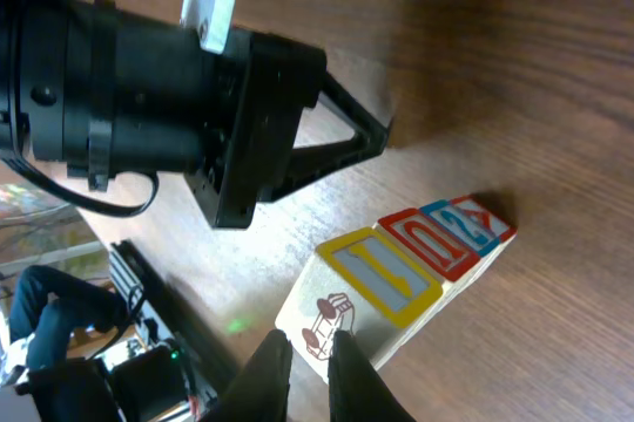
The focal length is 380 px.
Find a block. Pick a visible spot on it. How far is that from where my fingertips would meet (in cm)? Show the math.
Where the fingertips would meet: pixel (306, 349), depth ~ 9.5 cm
Block: pixel (473, 235), depth ~ 15.5 cm
Forward = object depth - fingertip depth = 15.5 - 9.5 = 6.0 cm
Right of the fingertips ~ 6.8 cm
Down from the fingertips ~ -2.5 cm
Straight-line distance = sqrt(forward**2 + right**2 + down**2) = sqrt(6.0**2 + 6.8**2 + (-2.5)**2) = 9.4 cm
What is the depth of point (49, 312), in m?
1.39
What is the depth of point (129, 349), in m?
0.43
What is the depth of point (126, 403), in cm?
33.9
